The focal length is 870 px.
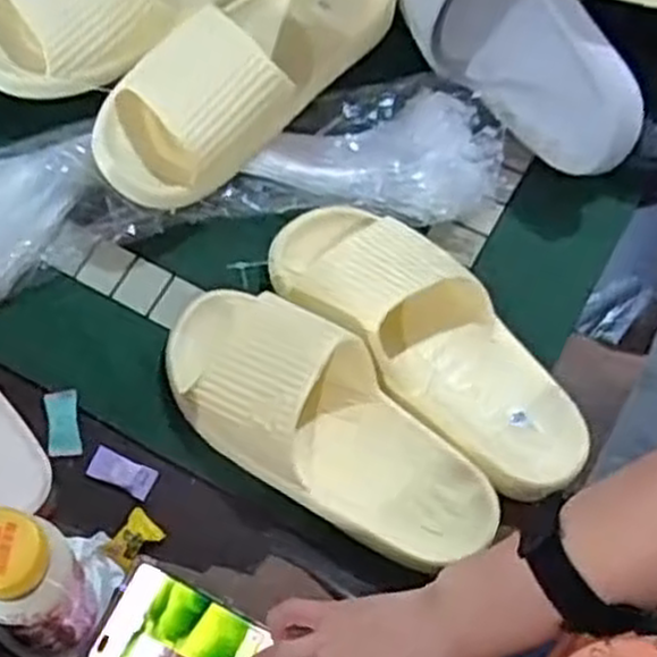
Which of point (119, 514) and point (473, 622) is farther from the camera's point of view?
point (119, 514)

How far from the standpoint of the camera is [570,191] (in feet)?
2.30

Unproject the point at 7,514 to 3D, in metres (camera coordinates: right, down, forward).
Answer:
(-0.148, 0.085, 0.379)

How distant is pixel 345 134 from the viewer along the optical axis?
67.7 centimetres

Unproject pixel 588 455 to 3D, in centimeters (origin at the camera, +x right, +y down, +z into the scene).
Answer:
(16.6, 8.5, 58.6)

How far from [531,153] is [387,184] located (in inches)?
4.97

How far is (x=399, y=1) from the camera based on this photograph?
27.51 inches

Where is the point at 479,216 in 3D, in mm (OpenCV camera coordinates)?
(106, -77, 669)

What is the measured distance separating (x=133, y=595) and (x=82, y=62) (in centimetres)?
38.9

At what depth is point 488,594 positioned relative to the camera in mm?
461

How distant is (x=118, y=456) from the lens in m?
0.57

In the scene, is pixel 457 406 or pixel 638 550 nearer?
pixel 638 550

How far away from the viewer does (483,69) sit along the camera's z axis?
0.71 metres

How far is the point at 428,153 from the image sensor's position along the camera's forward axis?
0.65 metres

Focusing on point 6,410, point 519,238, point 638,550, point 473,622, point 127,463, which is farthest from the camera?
point 519,238

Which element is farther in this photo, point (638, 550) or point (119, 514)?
point (119, 514)

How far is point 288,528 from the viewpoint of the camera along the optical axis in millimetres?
566

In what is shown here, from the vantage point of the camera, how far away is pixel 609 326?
65.9 centimetres

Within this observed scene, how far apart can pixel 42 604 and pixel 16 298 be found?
0.27 meters

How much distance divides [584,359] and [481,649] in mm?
274

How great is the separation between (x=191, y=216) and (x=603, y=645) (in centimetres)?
39.8

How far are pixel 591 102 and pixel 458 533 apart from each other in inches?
12.32

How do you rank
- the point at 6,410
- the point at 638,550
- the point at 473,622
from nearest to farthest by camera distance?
the point at 638,550, the point at 473,622, the point at 6,410
